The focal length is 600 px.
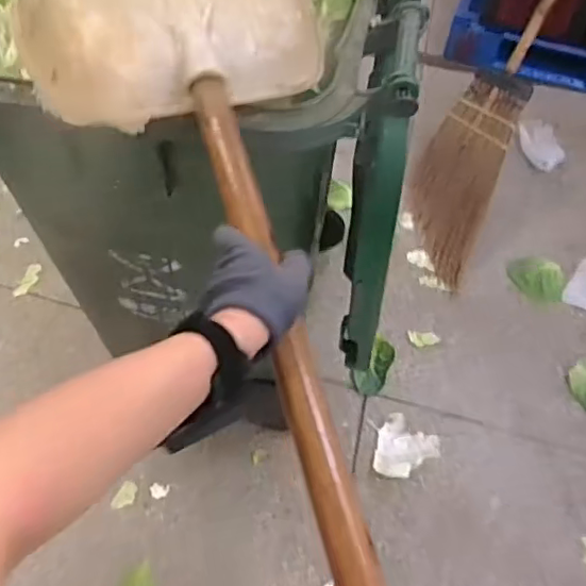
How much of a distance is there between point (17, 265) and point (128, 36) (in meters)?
1.273

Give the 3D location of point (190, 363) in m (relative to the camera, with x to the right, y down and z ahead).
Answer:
(-0.065, 0.039, 0.387)

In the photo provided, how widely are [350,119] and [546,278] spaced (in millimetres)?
1253

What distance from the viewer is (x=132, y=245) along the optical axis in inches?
38.68

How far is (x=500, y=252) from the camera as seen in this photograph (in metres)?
1.717

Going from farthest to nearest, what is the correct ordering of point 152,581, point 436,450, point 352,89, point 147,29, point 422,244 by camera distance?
1. point 422,244
2. point 436,450
3. point 152,581
4. point 352,89
5. point 147,29

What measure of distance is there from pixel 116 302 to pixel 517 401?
102.2 centimetres

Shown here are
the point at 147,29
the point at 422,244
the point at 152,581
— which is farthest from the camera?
the point at 422,244

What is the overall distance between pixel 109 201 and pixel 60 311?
0.880 m

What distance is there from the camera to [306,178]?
763mm

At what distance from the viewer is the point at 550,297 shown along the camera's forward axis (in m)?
1.738

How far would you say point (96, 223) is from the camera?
37.57 inches

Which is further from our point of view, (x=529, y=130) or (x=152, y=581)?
(x=529, y=130)

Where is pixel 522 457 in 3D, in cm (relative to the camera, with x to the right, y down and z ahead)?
(52.9, 35.8, 157.7)

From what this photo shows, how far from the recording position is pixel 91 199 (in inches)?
34.99

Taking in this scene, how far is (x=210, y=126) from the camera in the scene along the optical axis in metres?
0.557

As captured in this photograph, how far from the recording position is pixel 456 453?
5.162ft

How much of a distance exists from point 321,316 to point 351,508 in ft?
3.758

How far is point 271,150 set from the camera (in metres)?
0.745

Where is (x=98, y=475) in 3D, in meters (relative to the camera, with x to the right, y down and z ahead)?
(-0.103, 0.091, 0.332)

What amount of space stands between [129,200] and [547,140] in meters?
1.511

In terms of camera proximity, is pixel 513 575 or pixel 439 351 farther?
pixel 439 351
